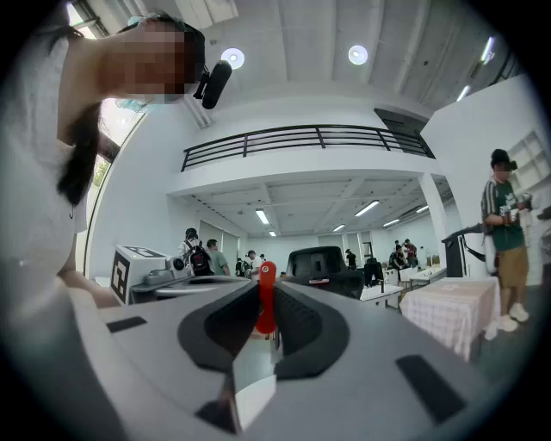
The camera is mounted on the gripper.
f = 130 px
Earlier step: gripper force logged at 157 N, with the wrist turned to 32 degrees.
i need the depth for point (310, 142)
roughly 220 cm
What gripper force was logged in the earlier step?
157 N
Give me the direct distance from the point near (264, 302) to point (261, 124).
roughly 322 cm
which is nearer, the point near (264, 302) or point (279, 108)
the point near (264, 302)
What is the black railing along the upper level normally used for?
Keeping people from falling off
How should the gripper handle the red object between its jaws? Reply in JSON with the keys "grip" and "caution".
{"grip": "hold it steadily between both jaws with moderate force", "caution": "move slowly and keep it clear of the person nearby"}
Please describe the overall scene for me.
This is a wide fisheye view of a bright, white-walled indoor space with a raised level at the back. Dark gripper jaws are in the foreground, with a person leaning in close on the left. Several other people are standing around tables further away.
